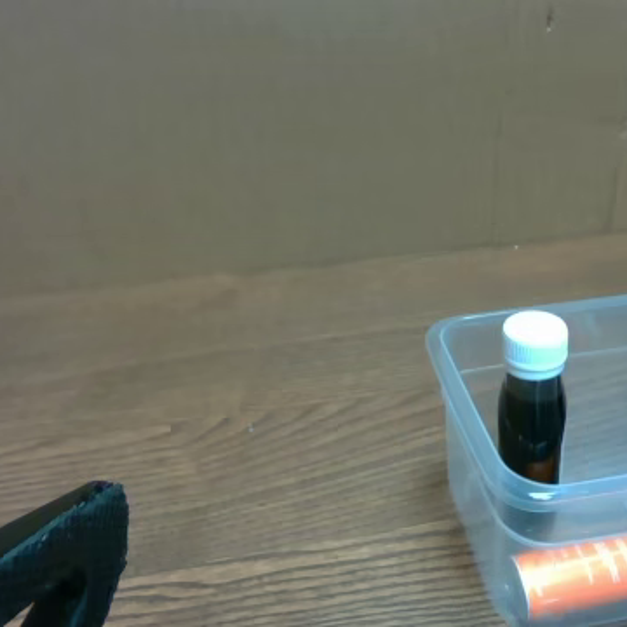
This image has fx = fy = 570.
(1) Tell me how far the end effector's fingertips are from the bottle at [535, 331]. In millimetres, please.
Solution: Around 175 millimetres, I'd say.
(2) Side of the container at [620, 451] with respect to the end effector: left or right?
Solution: Right, as far as I can tell.
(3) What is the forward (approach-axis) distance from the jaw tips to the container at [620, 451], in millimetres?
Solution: Estimated 207 millimetres.
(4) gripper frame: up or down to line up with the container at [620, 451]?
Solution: Shift down.
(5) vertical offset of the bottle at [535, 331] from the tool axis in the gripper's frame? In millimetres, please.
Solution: It's 47 millimetres down.
